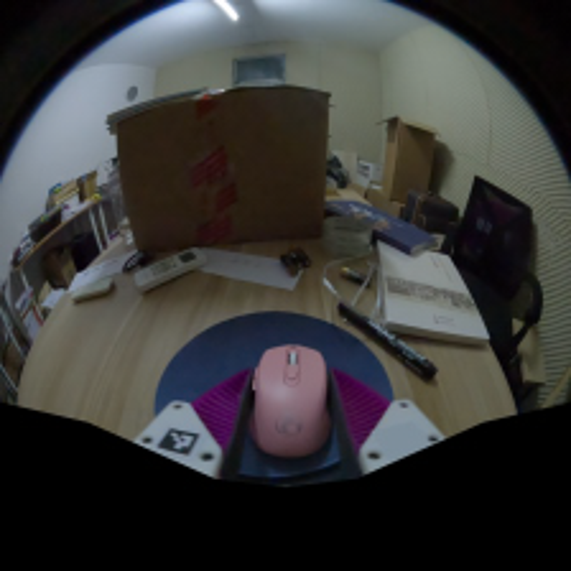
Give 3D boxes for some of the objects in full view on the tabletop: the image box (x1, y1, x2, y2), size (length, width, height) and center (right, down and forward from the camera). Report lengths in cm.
1. black marker pen: [339, 301, 438, 380], [14.0, 1.8, 1.6], [11.2, 6.4, 22.8] cm

